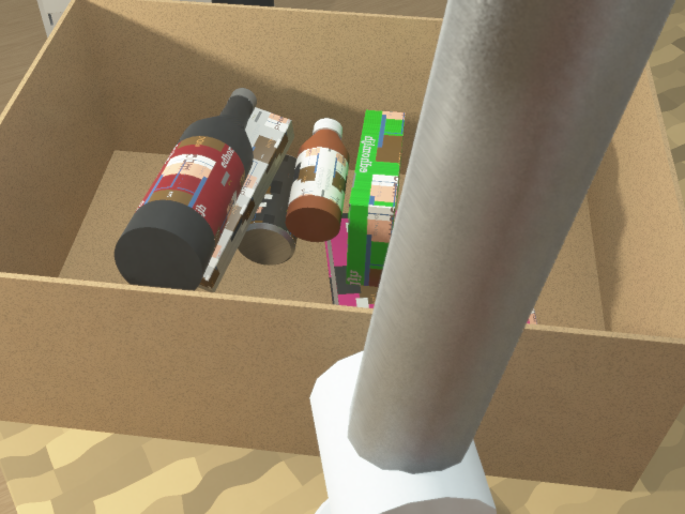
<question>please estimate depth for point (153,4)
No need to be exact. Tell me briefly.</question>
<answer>The distance from the camera to point (153,4) is 35 inches.</answer>
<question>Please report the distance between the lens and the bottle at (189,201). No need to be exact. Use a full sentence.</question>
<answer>The photo places the bottle at (189,201) at a depth of 27 inches.</answer>
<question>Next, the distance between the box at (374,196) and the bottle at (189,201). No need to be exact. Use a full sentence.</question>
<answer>The box at (374,196) and the bottle at (189,201) are 6 inches apart.</answer>
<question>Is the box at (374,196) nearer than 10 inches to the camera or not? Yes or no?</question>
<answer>No.</answer>
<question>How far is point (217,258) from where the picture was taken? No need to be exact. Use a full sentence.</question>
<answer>The estimated depth of point (217,258) from the camera is 32 inches.</answer>
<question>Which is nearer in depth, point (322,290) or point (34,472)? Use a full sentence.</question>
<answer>Of the two, point (322,290) and point (34,472), the one nearest the camera is point (34,472).</answer>
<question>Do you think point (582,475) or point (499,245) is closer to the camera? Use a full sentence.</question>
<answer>Of point (582,475) and point (499,245), the lower depth value goes to point (499,245).</answer>
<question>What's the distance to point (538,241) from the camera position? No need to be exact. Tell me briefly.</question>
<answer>The photo places point (538,241) at a depth of 14 inches.</answer>
